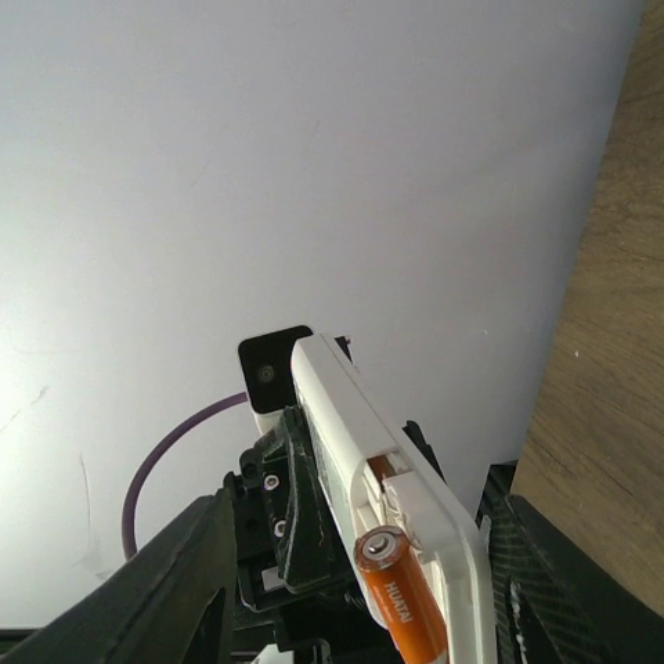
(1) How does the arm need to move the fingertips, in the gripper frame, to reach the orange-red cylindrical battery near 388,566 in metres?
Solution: right 0.001 / down 0.007 / back 0.003
